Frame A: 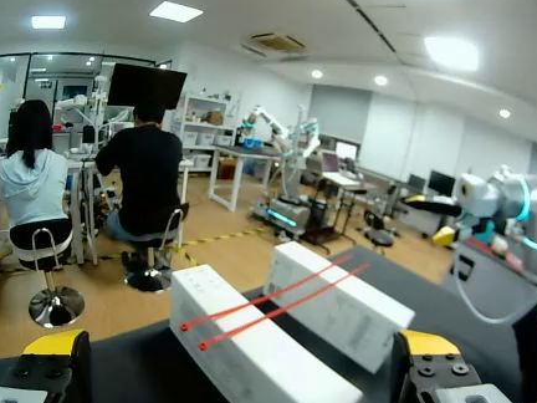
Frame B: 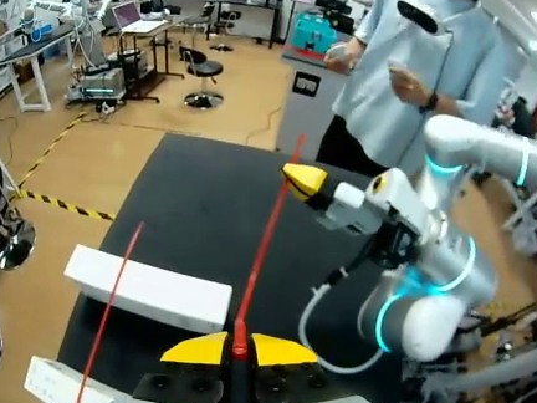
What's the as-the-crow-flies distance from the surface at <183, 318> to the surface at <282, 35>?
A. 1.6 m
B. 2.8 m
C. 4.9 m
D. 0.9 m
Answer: C.
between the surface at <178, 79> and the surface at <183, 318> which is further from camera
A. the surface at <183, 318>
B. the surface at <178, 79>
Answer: B.
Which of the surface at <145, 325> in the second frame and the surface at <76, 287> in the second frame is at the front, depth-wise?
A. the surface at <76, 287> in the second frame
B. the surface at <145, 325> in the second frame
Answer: B.
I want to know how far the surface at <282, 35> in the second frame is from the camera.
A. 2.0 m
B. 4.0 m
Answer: B.
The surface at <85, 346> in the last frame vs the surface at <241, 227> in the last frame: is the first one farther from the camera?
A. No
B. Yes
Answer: A.
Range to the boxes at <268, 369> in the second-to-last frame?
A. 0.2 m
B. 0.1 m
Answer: A.
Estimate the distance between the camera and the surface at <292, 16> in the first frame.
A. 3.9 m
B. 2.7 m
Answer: B.
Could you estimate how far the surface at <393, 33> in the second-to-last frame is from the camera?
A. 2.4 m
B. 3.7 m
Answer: A.
